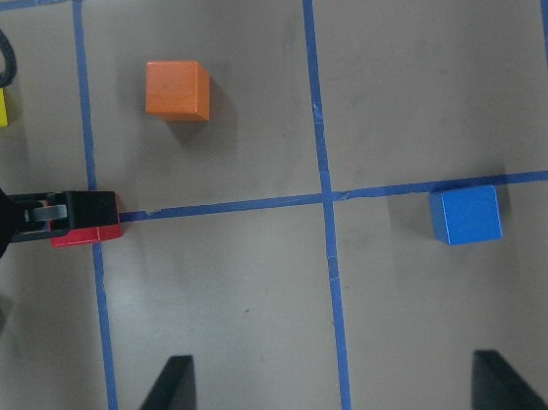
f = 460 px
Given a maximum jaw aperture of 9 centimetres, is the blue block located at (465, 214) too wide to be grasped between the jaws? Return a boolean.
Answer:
False
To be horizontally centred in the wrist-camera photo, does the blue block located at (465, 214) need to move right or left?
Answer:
Left.
